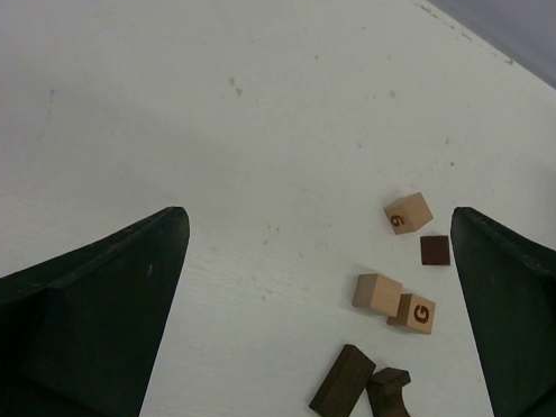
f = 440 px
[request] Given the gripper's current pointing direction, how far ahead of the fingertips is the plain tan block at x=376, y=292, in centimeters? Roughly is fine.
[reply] 9 cm in the pointing direction.
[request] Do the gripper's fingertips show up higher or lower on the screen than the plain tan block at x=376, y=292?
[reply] The gripper's fingertips are higher in the image.
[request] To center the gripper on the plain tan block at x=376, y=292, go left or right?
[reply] The plain tan block at x=376, y=292? right.
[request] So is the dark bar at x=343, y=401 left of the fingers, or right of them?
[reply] Looks like right.
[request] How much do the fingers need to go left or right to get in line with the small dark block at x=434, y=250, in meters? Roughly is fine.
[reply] Around 0.11 m right.
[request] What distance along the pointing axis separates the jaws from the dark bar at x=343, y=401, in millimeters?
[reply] About 13 mm.
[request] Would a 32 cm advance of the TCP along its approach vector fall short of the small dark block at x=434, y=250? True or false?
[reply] False.
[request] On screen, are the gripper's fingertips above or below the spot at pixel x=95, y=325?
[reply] The gripper's fingertips appear above the spot at pixel x=95, y=325 in the picture.
